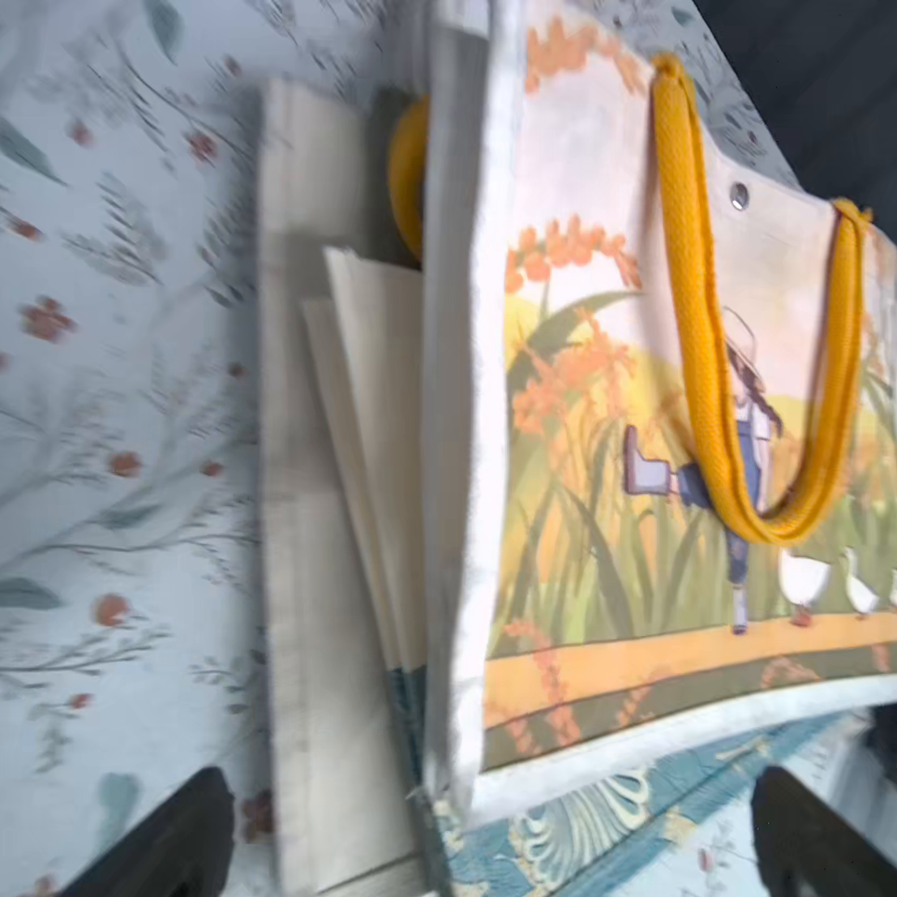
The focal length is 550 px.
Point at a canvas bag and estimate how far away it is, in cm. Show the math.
Pixel: (627, 633)
Edge pixels: (680, 70), (684, 747)
Size in the image = √((684 − 680)² + (747 − 70)²) = 677 px
Actual size ≈ 25.0 cm
Distance = focal length × actual size ÷ size in the image = 550 × 25.0 ÷ 677 = 20.3 cm
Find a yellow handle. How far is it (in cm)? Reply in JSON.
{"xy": [800, 512], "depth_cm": 25.9}
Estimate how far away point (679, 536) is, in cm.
22.5
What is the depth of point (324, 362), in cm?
21.7
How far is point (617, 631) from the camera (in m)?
0.20
